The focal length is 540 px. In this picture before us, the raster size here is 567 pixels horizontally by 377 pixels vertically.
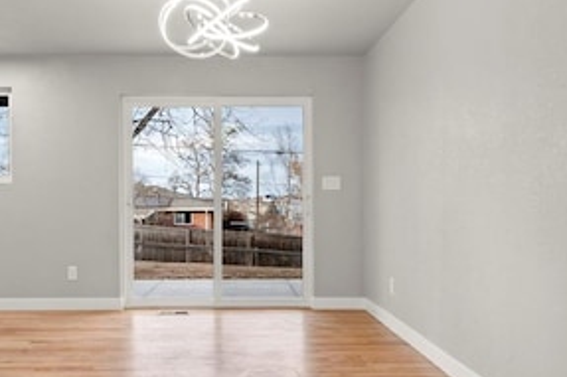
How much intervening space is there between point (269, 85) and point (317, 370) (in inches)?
119

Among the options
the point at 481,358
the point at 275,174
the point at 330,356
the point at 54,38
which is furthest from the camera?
the point at 275,174

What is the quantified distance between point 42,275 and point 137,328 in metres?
1.43

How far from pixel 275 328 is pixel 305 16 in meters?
2.53

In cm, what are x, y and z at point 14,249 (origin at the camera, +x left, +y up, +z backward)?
(268, -61, -506)

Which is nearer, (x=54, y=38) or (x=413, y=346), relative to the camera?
(x=413, y=346)

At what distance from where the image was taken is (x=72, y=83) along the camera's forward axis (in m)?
5.17

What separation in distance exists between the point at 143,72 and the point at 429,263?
130 inches

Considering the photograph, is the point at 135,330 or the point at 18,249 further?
the point at 18,249

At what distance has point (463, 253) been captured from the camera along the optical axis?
3.15 meters

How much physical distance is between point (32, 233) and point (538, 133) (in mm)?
4524

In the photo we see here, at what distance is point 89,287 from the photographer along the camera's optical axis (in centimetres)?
512

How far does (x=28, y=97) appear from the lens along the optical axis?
5124mm

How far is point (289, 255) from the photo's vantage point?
551cm

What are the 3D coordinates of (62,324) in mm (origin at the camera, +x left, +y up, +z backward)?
(1943, -1190, -4459)

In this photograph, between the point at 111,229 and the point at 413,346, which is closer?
the point at 413,346

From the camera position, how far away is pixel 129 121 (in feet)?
17.3

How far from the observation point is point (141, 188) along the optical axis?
211 inches

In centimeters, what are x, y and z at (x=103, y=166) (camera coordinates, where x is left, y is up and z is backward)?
(181, 21, -519)

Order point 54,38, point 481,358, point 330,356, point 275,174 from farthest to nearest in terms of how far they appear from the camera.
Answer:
point 275,174
point 54,38
point 330,356
point 481,358

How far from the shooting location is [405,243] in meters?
4.17

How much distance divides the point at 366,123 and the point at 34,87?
329 cm

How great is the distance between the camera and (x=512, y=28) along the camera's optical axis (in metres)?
2.65
